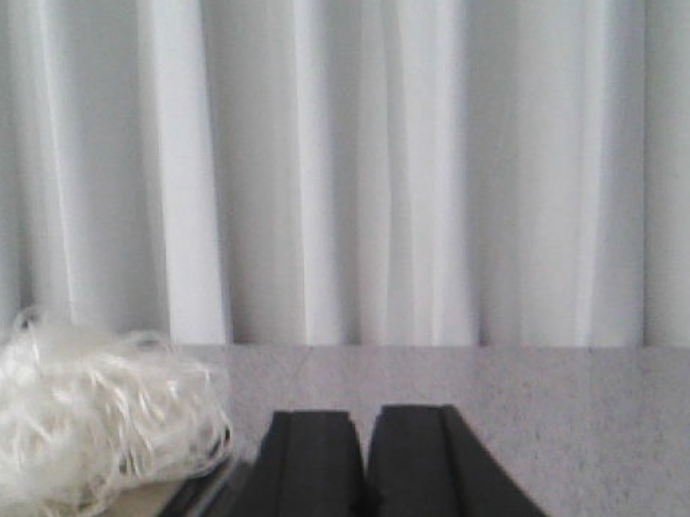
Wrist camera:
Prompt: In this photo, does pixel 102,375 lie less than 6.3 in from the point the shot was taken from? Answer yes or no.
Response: No

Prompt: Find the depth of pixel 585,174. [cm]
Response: Close to 68.9 cm.

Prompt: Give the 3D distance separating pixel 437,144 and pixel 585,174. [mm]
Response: Just about 144 mm.

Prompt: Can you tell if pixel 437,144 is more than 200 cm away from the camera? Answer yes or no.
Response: No

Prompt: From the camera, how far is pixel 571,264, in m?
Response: Roughly 0.715 m from the viewpoint.

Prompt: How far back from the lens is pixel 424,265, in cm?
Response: That's 74.5 cm.

